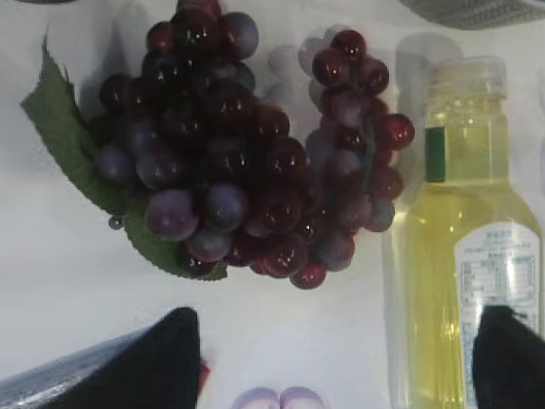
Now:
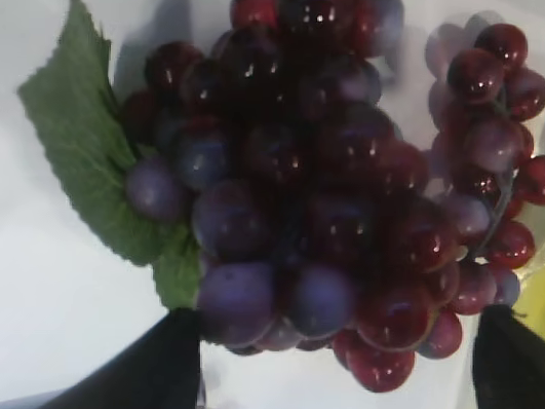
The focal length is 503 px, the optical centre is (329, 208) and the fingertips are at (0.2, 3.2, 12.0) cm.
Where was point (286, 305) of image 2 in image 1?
[203, 210]
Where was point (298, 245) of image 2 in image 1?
[208, 178]
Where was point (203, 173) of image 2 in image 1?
[141, 142]
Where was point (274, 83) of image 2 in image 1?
[178, 82]
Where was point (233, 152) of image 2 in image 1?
[158, 127]
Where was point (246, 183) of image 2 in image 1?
[167, 142]
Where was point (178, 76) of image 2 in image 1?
[121, 94]
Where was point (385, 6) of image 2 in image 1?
[240, 23]
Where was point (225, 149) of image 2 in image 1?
[153, 127]
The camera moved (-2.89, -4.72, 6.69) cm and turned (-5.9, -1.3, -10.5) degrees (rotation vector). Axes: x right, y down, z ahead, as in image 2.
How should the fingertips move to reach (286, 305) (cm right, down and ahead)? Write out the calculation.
Same point in image 1: (203, 210)
Lens distortion: small
With the camera's turn undone = (203, 210) rotated by (5.9, 1.3, 10.5) degrees = (221, 136)
Shift in y = 136 − 305 = -169 px
Pixels from centre = 136 − 208 = -72 px
Depth = (focal length × move down − pixels from centre × move ahead) ÷ shift = (503 × (-4.72) − (-72) × 6.69) ÷ (-169) = (-2374.16 − (-481.68)) ÷ (-169) = -1892.48 ÷ (-169) = 11.2 cm
Right of the camera = (x − centre x) × depth ÷ focal length = (286 − 329) × 11.2 ÷ 503 = -1.0 cm
Down from the camera = (y − centre y) × depth ÷ focal length = (305 − 208) × 11.2 ÷ 503 = 2.2 cm
Offset = (right, down, depth) − fingertips = (-1.0, 2.2, 11.2) − (0.2, 3.2, 12.0) = (-1.2, -1.0, -0.8) cm
Between the fingers? maybe
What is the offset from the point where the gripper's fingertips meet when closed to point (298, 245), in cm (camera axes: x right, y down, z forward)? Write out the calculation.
Same point in image 1: (208, 178)
Lens distortion: small
With the camera's turn undone = (208, 178) rotated by (5.9, 1.3, 10.5) degrees = (231, 105)
Shift in y = 105 − 245 = -140 px
Pixels from centre = 105 − 208 = -103 px
Depth = (focal length × move down − pixels from centre × move ahead) ÷ shift = (503 × (-4.72) − (-103) × 6.69) ÷ (-140) = (-2374.16 − (-689.07)) ÷ (-140) = -1685.09 ÷ (-140) = 12.0 cm
Right of the camera = (x − centre x) × depth ÷ focal length = (298 − 329) × 12.0 ÷ 503 = -0.7 cm
Down from the camera = (y − centre y) × depth ÷ focal length = (245 − 208) × 12.0 ÷ 503 = 0.9 cm
Offset = (right, down, depth) − fingertips = (-0.7, 0.9, 12.0) − (0.2, 3.2, 12.0) = (-0.9, -2.3, 0.0) cm
Between the fingers? no
